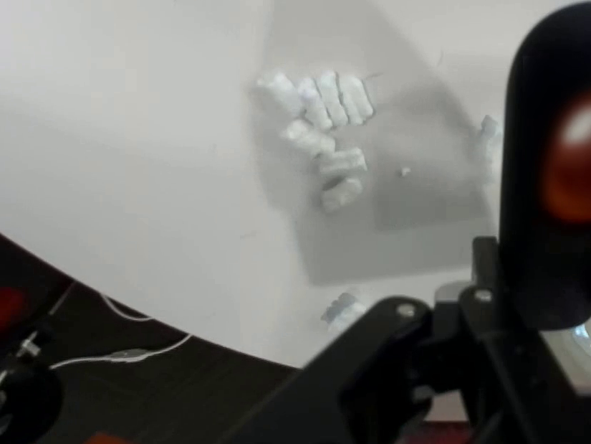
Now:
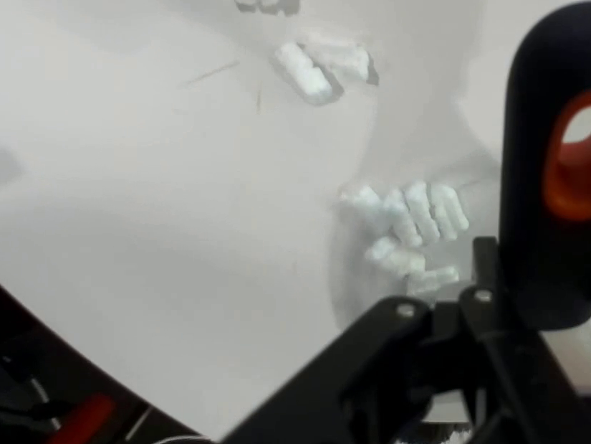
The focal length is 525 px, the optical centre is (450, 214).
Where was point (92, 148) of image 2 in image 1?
[7, 25]
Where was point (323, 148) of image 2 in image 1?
[240, 36]
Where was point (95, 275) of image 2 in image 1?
[16, 152]
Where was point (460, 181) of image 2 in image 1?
[365, 72]
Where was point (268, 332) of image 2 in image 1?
[191, 208]
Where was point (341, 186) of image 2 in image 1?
[257, 73]
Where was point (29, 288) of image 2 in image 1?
out of view
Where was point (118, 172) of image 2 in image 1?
[36, 50]
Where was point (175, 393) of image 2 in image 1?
[102, 266]
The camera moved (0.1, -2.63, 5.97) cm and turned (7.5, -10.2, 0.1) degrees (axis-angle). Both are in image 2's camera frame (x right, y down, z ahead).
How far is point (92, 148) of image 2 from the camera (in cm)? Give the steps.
Match in image 1: (7, 25)
Lens distortion: small
Corrected for the turn = (7, 25) rotated by (-7.5, 10.2, -0.1) degrees = (159, 117)
Shift in x = 159 - 92 = 67 px
Pixels from centre = 159 - 450 = -291 px
Depth = (focal length * move right - pixels from centre * move ahead) / shift = (525 * 0.1 - (-291) * 5.97) / 67 = (52.5 - (-1737.27)) / 67 = 1789.77 / 67 = 26.7 cm
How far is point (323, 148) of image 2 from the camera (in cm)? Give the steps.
Match in image 1: (240, 36)
Lens distortion: small
Corrected for the turn = (240, 36) rotated by (-7.5, 10.2, -0.1) degrees = (347, 117)
Shift in y = 117 - 148 = -31 px
Pixels from centre = 117 - 214 = -97 px
Depth = (focal length * move down - pixels from centre * move ahead) / shift = (525 * (-2.63) - (-97) * 5.97) / (-31) = (-1380.75 - (-579.09)) / (-31) = -801.66 / (-31) = 25.9 cm
